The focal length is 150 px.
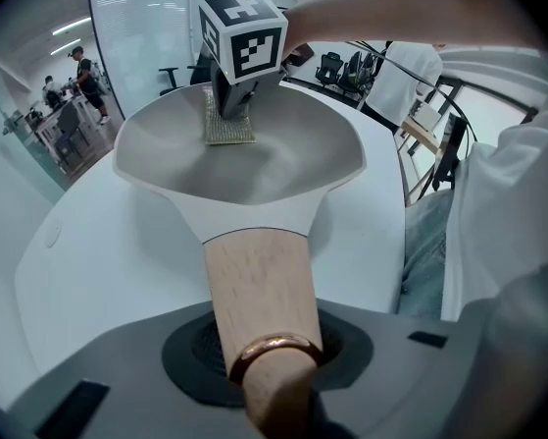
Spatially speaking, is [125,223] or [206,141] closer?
[125,223]

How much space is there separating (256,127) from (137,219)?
0.836 ft

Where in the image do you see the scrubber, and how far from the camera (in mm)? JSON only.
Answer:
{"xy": [228, 122], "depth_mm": 236}

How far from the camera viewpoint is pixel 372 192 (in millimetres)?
263

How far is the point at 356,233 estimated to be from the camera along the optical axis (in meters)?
0.211

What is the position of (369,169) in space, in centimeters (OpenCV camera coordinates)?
(21.8, -11.4, 30.3)

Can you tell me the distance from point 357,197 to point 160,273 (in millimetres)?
315

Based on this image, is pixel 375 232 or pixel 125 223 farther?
pixel 375 232

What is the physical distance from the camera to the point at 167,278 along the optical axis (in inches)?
5.21

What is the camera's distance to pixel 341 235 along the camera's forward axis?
8.08 inches

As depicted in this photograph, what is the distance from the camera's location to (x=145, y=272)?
0.129 m

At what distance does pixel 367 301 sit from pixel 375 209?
159 mm

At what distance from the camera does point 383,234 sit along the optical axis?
219 mm

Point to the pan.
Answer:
[270, 165]

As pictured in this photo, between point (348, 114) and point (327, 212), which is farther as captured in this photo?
point (348, 114)

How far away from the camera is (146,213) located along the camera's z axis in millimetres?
161

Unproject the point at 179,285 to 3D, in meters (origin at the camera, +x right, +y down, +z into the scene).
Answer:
(-0.100, 0.071, 0.132)

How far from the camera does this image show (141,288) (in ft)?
0.393

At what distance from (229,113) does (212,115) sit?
0.040m
